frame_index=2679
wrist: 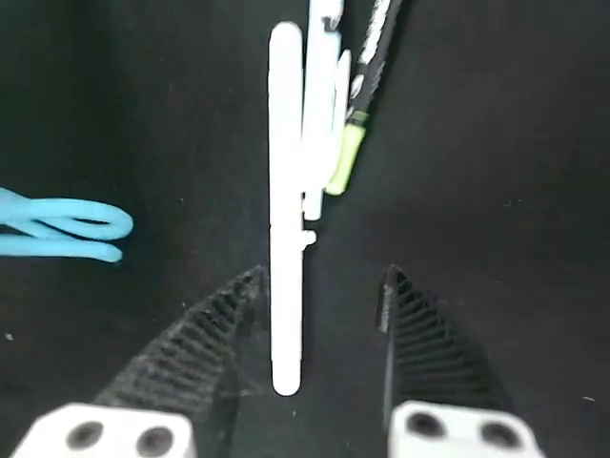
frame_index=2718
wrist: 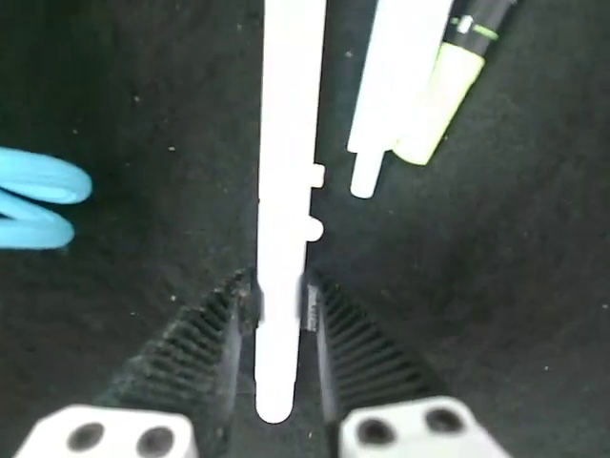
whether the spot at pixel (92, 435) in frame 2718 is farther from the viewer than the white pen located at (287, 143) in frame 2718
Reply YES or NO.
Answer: NO
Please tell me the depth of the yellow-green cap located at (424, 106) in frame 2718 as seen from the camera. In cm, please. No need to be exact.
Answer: 10 centimeters
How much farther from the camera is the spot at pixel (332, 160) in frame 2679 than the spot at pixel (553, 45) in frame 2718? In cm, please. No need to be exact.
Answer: 7 centimeters
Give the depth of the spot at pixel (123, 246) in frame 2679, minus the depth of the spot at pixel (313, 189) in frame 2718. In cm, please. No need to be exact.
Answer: 7 centimeters
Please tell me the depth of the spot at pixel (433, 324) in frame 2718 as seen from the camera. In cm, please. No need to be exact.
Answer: 13 centimeters
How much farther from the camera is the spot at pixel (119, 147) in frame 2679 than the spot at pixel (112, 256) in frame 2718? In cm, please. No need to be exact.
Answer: 5 centimeters
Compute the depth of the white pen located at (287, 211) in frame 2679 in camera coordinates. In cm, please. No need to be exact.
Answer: 17 centimeters
